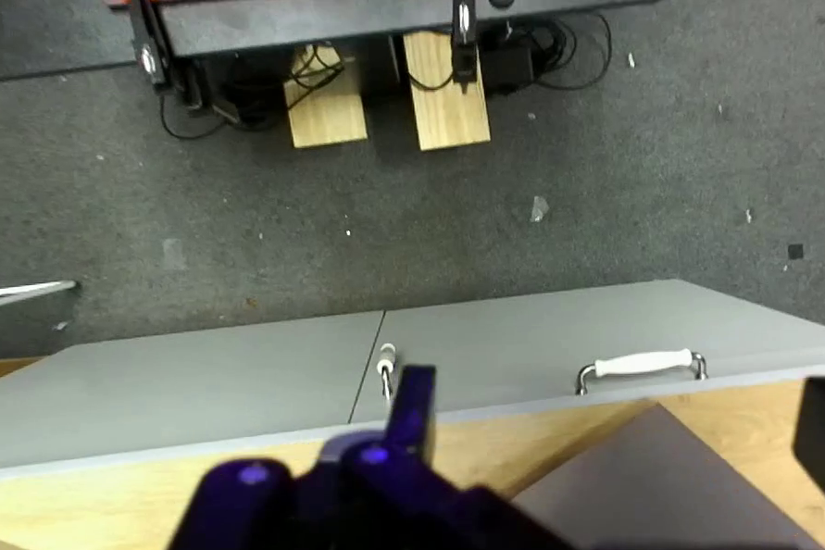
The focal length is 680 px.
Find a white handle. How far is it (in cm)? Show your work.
Location: (644, 363)
Opposite edges: (576, 378), (705, 362)
Span in pixels = √((705 − 576)² + (378 − 362)²) = 130 px
True span ≈ 13.2 cm
Distance from the camera = focal length × true span / span in pixels = 680 × 13.2 / 130 = 69.0 cm
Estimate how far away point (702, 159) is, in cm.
158.1
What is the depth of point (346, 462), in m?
0.108
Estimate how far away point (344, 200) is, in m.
1.571
